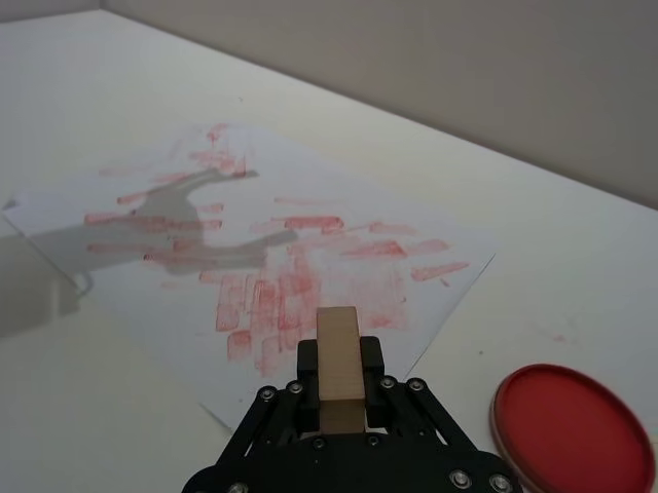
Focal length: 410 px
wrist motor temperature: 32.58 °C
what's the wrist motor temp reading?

32.58 °C

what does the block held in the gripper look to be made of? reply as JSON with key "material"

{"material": "wood"}

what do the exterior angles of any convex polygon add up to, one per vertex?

They always add up to 360 degrees.

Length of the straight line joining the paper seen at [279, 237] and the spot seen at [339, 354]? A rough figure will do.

124 millimeters

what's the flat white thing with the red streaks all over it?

It's a sheet of paper.

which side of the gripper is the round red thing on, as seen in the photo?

to the right of it

